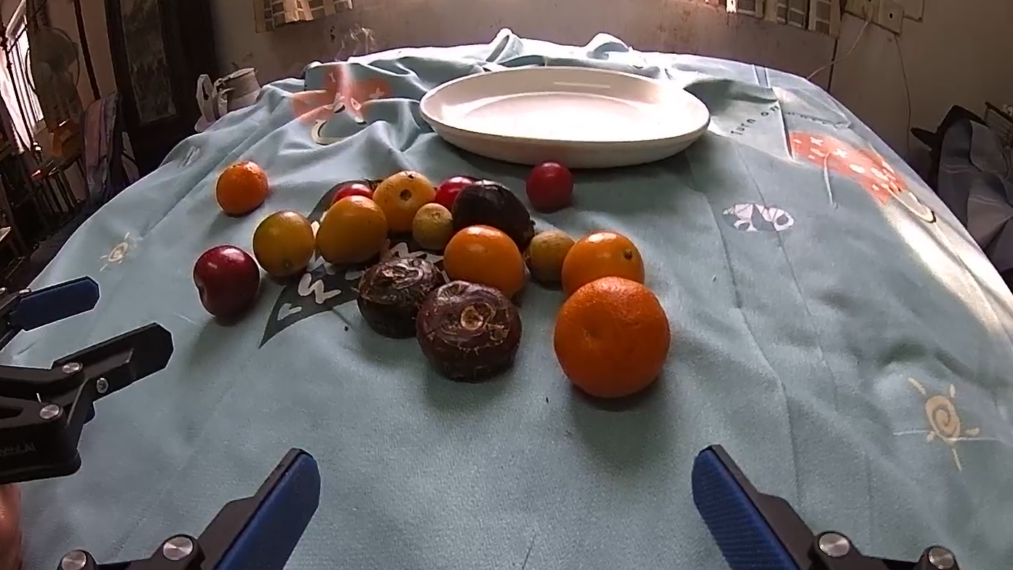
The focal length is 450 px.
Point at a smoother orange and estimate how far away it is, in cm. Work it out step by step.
Location: (479, 254)
Edge pixels: (446, 245), (525, 270)
Apparent size = √((525 - 446)² + (270 - 245)²) = 83 px
Actual size ≈ 3.8 cm
Depth = focal length × actual size / apparent size = 450 × 3.8 / 83 = 20.6 cm
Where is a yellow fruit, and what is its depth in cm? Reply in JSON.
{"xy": [354, 228], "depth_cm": 23.0}
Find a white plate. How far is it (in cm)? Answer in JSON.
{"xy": [568, 116], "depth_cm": 39.2}
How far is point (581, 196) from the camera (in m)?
0.28
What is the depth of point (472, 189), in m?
0.22
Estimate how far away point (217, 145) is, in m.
0.39
